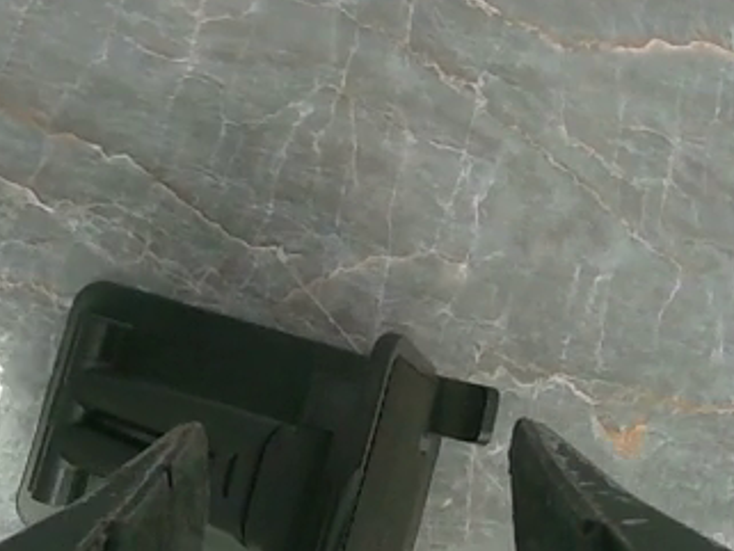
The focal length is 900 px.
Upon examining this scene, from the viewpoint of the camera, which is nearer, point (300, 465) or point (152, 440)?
point (300, 465)

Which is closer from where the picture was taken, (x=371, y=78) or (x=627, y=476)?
(x=371, y=78)

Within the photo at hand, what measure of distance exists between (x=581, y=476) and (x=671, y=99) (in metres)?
0.229

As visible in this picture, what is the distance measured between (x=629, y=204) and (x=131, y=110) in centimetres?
16.5

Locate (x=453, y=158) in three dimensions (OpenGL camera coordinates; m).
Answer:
(0.028, 0.037, -0.288)

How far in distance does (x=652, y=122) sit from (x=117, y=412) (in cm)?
20.5

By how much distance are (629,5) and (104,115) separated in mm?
179

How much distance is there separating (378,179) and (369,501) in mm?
134

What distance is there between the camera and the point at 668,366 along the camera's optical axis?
30.8 centimetres

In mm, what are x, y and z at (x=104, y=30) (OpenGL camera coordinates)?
(-74, 68, -257)

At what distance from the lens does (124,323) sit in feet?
0.763

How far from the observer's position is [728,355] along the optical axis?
1.036 feet

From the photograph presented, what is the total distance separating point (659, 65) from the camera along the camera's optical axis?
313 millimetres

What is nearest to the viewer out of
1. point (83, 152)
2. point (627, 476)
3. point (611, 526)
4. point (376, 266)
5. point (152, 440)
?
point (611, 526)

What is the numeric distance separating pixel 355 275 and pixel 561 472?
6.37 inches

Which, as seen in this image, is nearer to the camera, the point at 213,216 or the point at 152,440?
the point at 152,440

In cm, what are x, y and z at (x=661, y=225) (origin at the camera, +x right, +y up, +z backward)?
(10.2, 1.7, -31.0)

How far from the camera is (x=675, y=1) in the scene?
31.7 cm

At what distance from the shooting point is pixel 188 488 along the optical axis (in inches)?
5.19

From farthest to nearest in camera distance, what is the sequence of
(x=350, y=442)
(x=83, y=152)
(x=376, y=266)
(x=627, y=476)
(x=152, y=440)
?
(x=627, y=476)
(x=376, y=266)
(x=83, y=152)
(x=152, y=440)
(x=350, y=442)

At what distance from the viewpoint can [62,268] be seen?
0.249m

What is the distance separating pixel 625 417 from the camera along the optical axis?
30.2 centimetres

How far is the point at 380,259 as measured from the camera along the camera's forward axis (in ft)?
0.911
